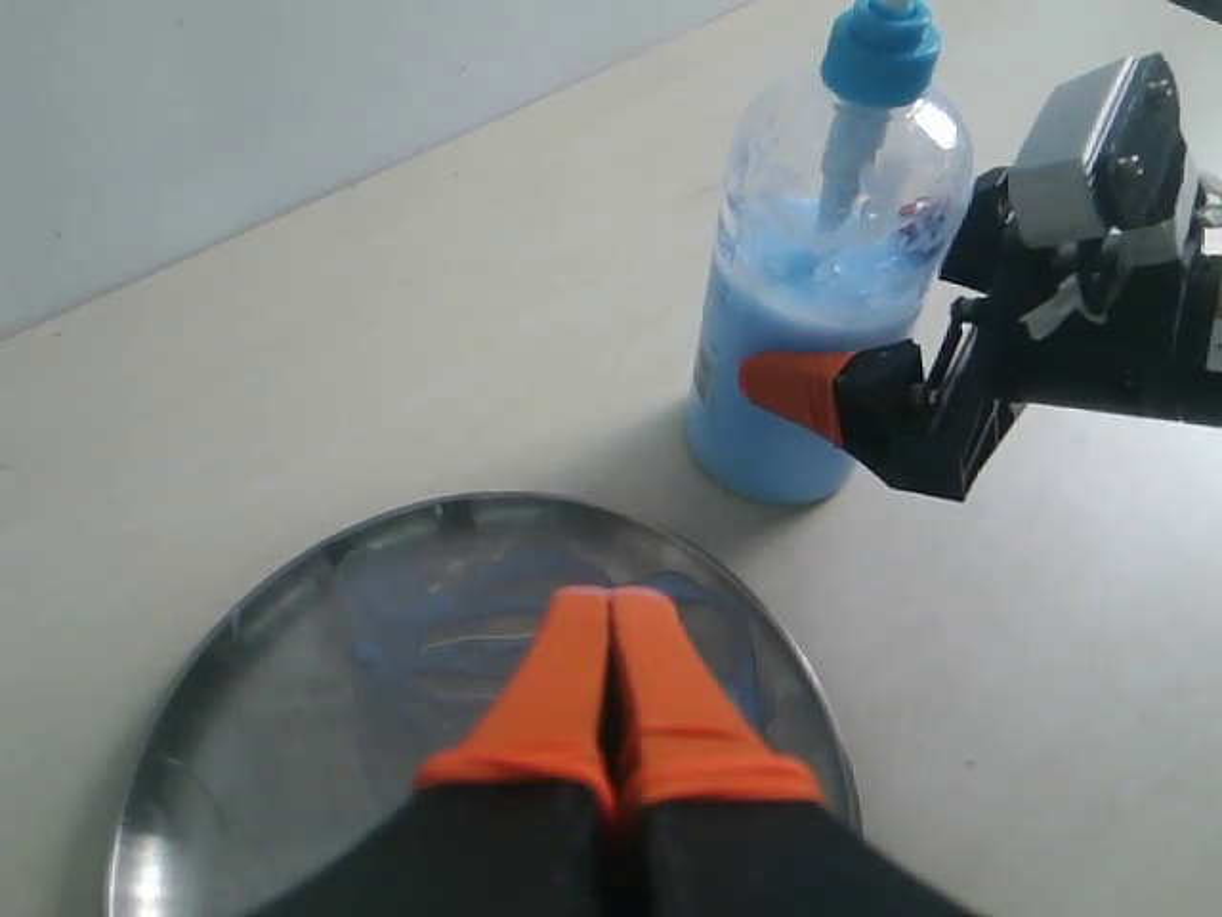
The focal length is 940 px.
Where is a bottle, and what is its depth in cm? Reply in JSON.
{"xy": [793, 325], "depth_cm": 33.8}
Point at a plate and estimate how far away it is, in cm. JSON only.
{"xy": [212, 747], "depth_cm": 35.9}
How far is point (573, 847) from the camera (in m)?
0.066
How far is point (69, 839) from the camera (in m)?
0.342
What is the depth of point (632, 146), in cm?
60.9
